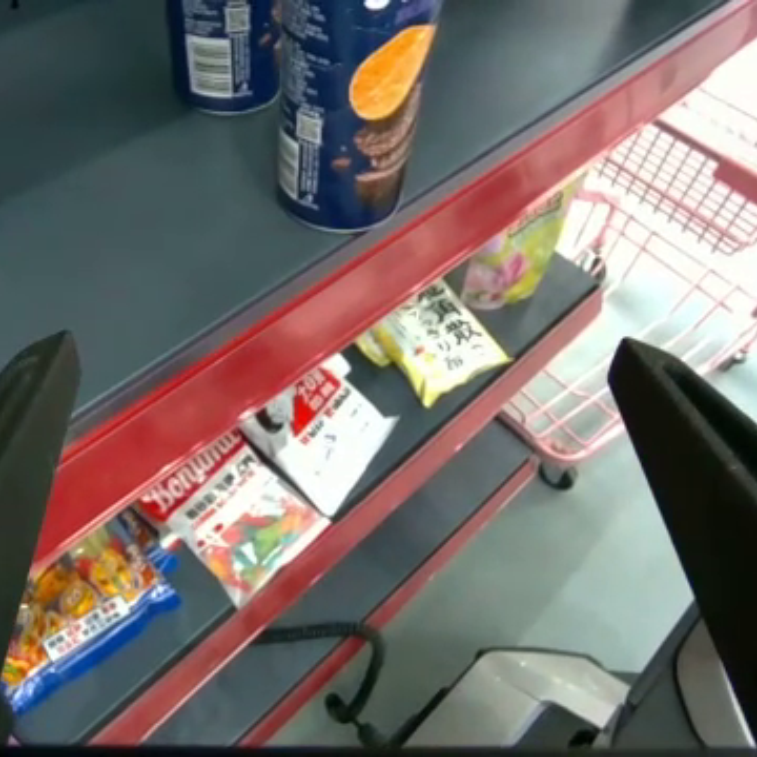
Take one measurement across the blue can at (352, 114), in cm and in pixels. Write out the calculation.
True size ≈ 6.4 cm
Edge pixels: (281, 112), (418, 116)
Apparent size = √((418 - 281)² + (116 - 112)²) = 137 px
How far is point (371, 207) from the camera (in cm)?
34.8
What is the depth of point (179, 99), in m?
0.417
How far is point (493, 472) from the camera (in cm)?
122.3
